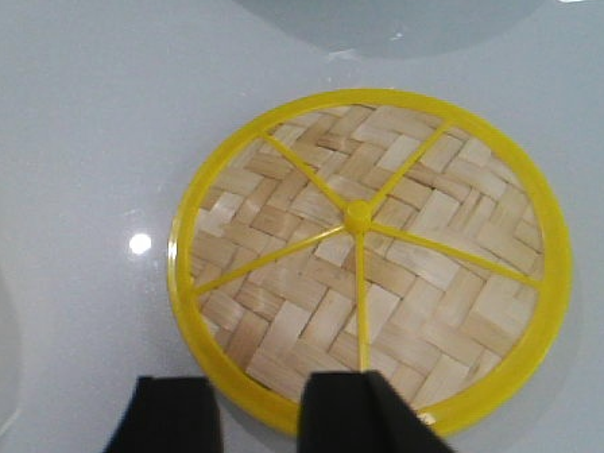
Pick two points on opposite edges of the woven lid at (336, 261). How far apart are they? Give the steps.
True size ≈ 21.5 cm
Endpoints: (170, 261), (569, 261)
Apparent size = 569 - 170 = 399 px
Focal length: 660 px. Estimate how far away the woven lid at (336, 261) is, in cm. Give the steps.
Depth = focal length * true size / apparent size = 660 * 21.5 / 399 = 35.6 cm
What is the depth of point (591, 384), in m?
0.339
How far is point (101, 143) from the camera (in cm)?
45.0
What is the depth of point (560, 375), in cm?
34.3
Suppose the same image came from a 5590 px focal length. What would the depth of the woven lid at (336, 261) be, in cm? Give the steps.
Depth = focal length * true size / apparent size = 5590 * 21.5 / 399 = 301.2 cm
